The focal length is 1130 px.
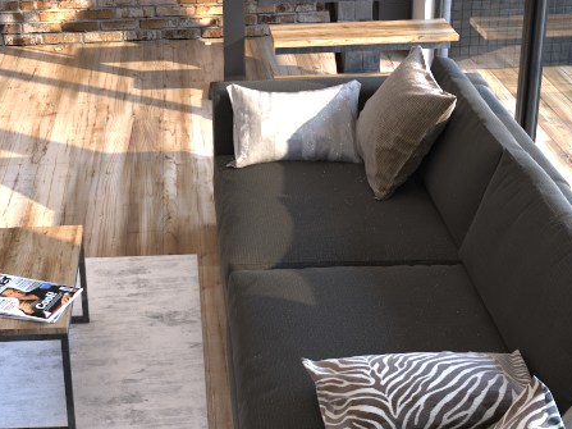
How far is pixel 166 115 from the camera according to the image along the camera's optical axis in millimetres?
5596

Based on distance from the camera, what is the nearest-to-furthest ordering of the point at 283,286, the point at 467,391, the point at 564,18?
the point at 467,391 → the point at 283,286 → the point at 564,18

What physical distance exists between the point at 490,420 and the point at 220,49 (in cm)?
453

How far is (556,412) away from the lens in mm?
2131

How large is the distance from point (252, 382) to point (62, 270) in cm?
80

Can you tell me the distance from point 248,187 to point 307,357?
1.10 metres

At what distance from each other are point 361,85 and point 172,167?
1.16 m

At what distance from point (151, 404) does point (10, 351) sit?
55cm

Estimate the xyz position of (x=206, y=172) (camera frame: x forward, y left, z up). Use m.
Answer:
(4.93, 0.35, 0.18)

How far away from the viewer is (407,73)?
3868mm

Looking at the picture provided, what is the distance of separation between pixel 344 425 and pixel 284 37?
333 cm

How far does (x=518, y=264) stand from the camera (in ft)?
9.52

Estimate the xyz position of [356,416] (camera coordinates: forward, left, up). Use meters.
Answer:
(2.44, -0.15, -0.43)

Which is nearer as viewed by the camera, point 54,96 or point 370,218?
point 370,218

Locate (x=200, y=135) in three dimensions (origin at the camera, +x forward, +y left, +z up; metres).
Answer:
(5.35, 0.41, 0.37)

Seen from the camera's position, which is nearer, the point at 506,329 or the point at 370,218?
the point at 506,329

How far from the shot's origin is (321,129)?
397cm

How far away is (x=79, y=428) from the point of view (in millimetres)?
3168

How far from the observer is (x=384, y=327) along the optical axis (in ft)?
9.74

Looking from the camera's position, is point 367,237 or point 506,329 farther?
point 367,237

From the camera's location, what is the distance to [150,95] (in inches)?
232

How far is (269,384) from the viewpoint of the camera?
2744mm

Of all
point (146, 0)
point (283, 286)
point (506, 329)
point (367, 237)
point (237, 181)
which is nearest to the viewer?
point (506, 329)
